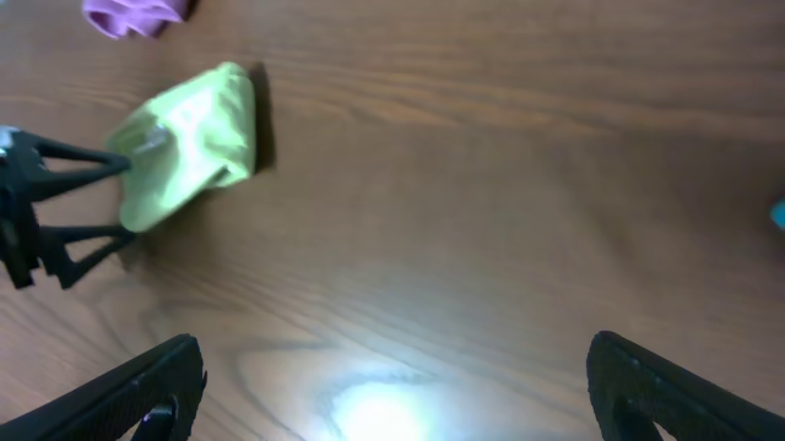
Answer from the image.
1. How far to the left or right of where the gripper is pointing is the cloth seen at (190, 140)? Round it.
left: 7 inches
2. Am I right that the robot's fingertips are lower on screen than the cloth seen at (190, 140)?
yes
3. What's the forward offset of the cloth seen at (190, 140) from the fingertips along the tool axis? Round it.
~11 inches
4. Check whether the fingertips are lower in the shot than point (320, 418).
no
